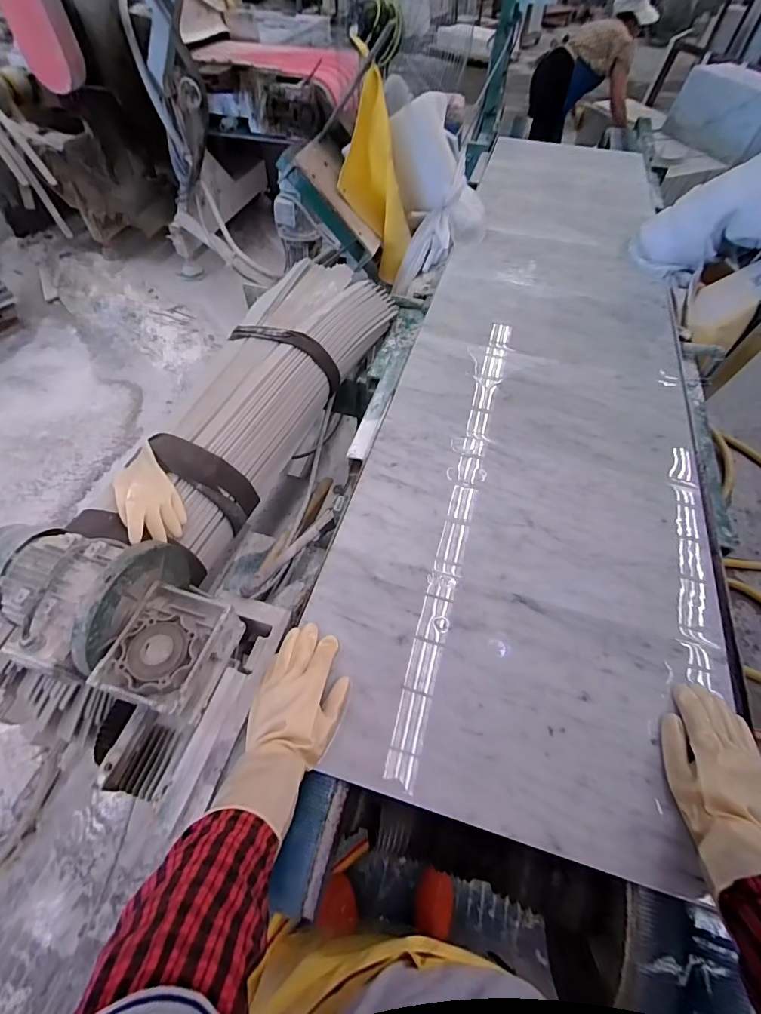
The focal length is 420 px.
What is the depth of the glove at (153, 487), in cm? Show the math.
Opposite edges: (141, 446), (180, 539)
Actual size ≈ 19.8 cm
Size in the image = sqrt((180 - 141)^2 + (539 - 446)^2) = 101 px
Depth = focal length * actual size / size in the image = 420 * 19.8 / 101 = 82.3 cm
